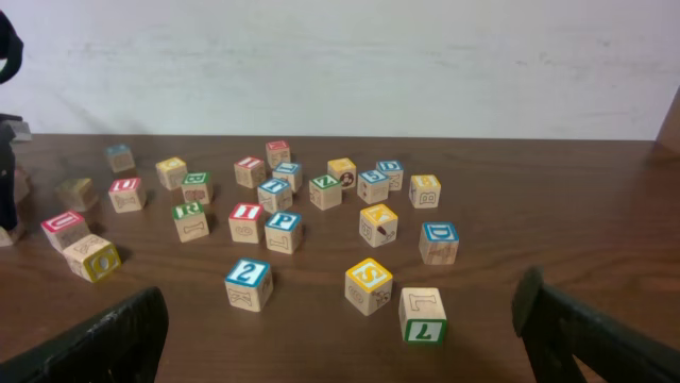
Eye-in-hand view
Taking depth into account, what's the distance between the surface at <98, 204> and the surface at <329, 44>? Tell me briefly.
Roughly 39.4 centimetres.

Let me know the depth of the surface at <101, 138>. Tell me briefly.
About 61.2 centimetres from the camera.

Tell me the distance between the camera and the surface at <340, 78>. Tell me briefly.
Depth: 56.1 centimetres.

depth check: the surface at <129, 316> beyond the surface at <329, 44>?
No

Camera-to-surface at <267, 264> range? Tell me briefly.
About 29.5 centimetres from the camera.

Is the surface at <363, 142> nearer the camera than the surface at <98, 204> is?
No

